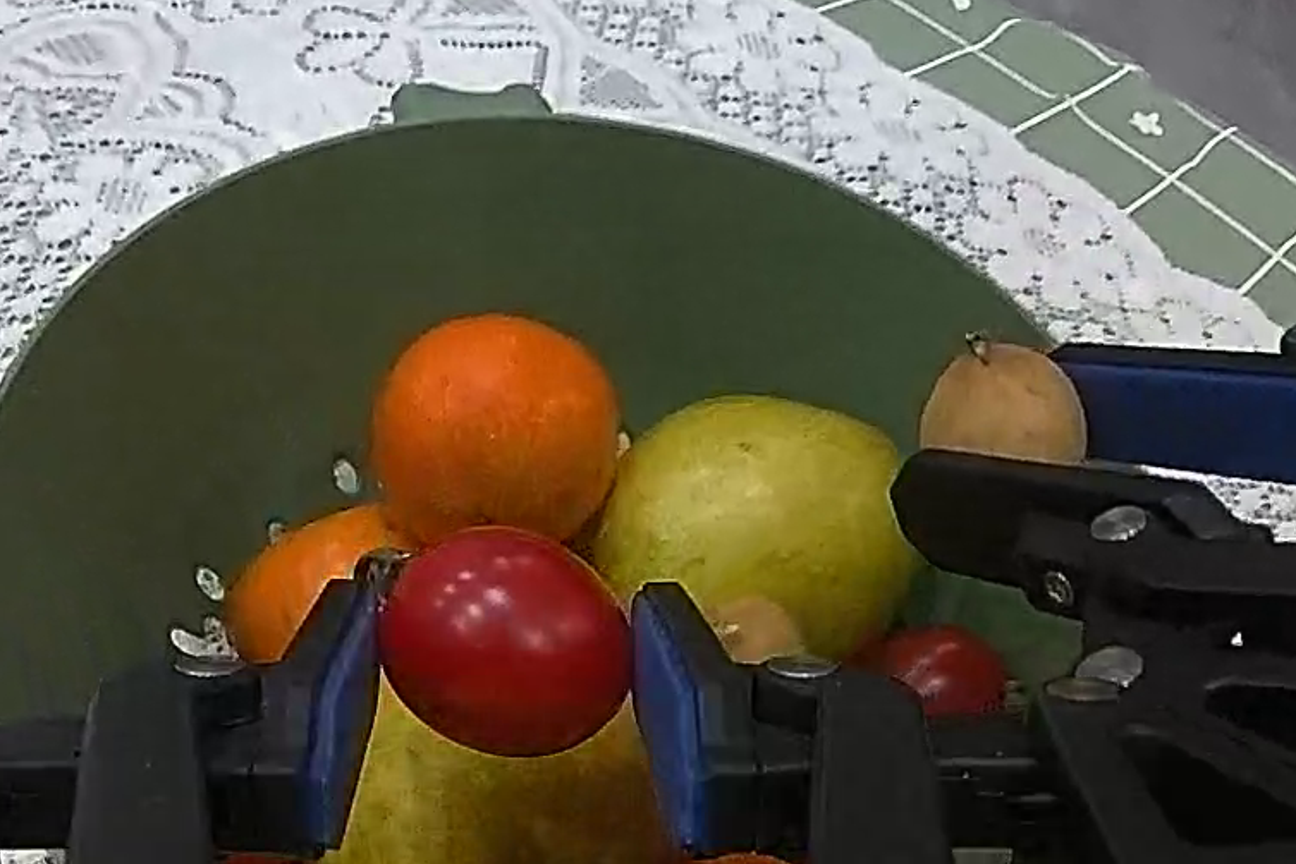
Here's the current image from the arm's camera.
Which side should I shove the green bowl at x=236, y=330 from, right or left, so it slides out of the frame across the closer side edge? right
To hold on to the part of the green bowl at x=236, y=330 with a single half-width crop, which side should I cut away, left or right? right
